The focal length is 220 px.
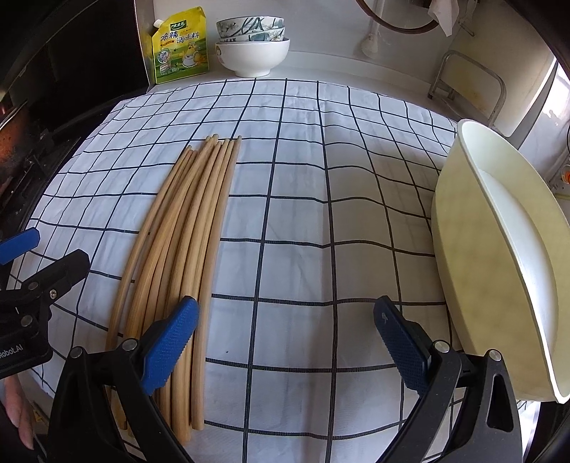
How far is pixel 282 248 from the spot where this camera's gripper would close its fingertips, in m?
0.04

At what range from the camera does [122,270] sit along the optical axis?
0.417 feet

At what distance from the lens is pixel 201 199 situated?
0.488 ft

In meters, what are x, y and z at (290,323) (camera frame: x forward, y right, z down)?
(0.119, 0.002, 0.046)

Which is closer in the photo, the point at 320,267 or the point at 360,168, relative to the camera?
the point at 320,267

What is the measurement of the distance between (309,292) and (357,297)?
0.03m

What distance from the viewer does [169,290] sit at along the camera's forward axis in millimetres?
113

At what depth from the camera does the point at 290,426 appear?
87 mm

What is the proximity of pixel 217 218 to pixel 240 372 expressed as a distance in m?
0.10

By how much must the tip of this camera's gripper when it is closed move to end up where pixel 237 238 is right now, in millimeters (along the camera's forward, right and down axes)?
(16, -34, -40)

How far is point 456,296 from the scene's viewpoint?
0.11m

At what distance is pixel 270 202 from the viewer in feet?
0.53

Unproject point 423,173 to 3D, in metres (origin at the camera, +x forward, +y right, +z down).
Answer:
(0.199, 0.152, -0.078)

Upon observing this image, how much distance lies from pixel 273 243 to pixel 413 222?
4.68 inches

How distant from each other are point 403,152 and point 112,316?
31.7cm

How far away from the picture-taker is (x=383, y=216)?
0.518 ft

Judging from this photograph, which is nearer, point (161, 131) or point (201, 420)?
point (201, 420)

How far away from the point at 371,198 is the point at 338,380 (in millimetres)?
135

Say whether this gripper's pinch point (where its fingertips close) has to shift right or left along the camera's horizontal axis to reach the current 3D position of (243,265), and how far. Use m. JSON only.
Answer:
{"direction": "left", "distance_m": 0.028}

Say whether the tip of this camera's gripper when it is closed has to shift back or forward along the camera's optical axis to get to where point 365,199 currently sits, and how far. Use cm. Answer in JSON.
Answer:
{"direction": "forward", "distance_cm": 3.4}

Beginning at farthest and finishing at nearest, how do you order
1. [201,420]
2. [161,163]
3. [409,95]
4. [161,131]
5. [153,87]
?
[409,95] → [153,87] → [161,131] → [161,163] → [201,420]

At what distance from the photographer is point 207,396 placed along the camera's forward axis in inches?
3.69

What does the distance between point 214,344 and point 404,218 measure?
16.7cm

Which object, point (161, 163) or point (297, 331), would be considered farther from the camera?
point (161, 163)

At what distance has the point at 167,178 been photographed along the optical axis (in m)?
0.17

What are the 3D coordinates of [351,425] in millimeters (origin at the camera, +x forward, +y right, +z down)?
(83, 35, 97)

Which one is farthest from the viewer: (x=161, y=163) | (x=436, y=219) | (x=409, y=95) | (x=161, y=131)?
(x=409, y=95)
